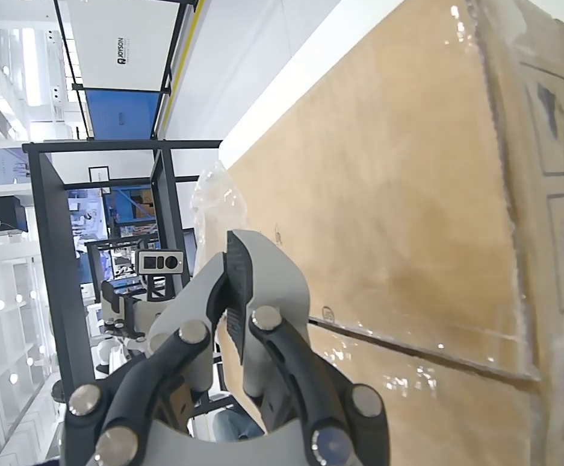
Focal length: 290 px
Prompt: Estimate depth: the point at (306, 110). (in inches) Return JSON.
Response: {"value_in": 6.0}

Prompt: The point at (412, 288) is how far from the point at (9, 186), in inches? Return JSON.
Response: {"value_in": 159.6}

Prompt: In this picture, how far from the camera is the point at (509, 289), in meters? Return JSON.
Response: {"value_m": 0.085}

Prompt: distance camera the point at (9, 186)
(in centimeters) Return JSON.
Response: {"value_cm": 273.9}

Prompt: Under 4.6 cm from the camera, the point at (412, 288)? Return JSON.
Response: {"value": false}

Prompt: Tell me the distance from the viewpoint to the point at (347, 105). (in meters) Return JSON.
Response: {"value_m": 0.127}

